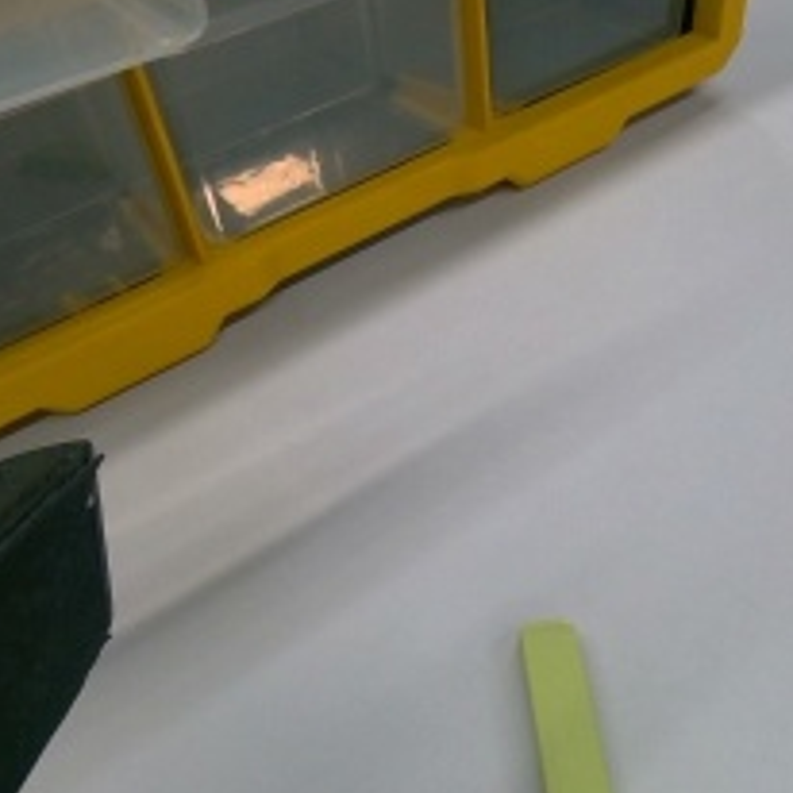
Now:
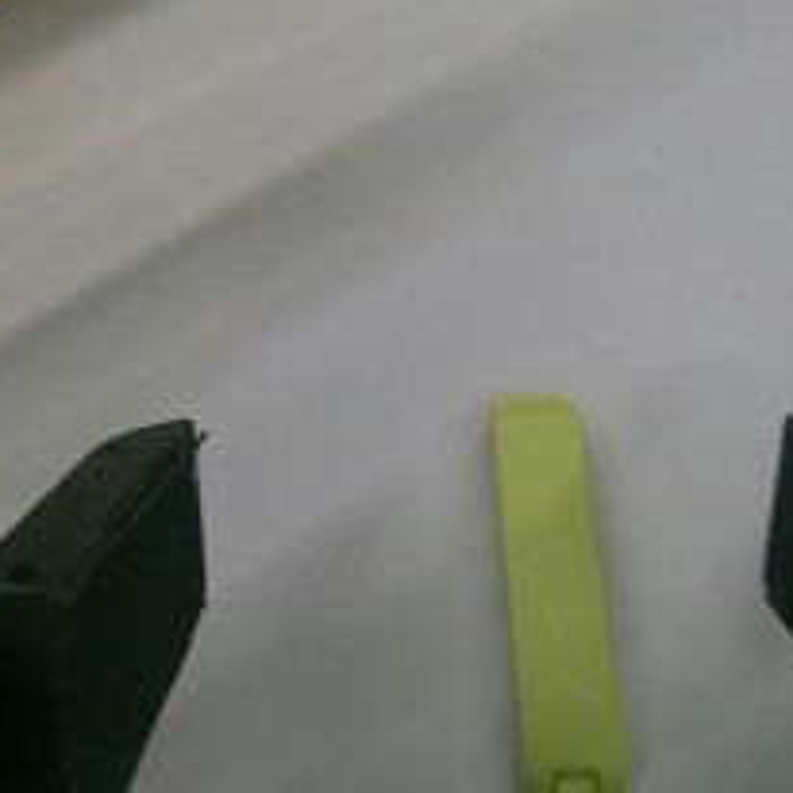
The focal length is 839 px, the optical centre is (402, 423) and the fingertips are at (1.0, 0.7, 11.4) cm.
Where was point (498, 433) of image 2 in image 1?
[525, 644]
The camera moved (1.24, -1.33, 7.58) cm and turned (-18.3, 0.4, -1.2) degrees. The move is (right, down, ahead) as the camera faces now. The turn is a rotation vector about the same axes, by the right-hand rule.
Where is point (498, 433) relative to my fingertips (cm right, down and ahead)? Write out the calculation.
In image 1: (525, 644)
Lens distortion: small
Without the rotation = (525, 644) rotated by (18.3, -0.4, 1.2) degrees = (513, 373)
Shift in y = 373 − 433 = -60 px
Pixels from centre = 373 − 423 = -50 px
Depth = (focal length × move down − pixels from centre × move ahead) / shift = (839 × (-1.33) − (-50) × 7.58) / (-60) = (-1115.87 − (-379)) / (-60) = -736.87 / (-60) = 12.3 cm
Right of the camera = (x − centre x) × depth / focal length = (498 − 402) × 12.3 / 839 = 1.4 cm
Down from the camera = (y − centre y) × depth / focal length = (433 − 423) × 12.3 / 839 = 0.1 cm
Offset = (right, down, depth) − fingertips = (1.4, 0.1, 12.3) − (1.0, 0.7, 11.4) = (0.4, -0.6, 0.9) cm
Between the fingers? maybe
